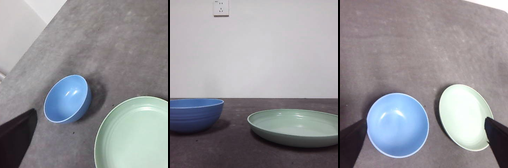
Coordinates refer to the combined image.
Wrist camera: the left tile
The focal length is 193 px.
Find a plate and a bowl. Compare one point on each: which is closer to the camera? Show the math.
Plate: pixel (143, 135), depth ≈ 40.3 cm
Bowl: pixel (68, 99), depth ≈ 55.8 cm
Depths: 40.3 < 55.8
Closer: plate
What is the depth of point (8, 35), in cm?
129.3
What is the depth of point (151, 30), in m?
0.577
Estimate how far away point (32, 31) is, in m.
1.423
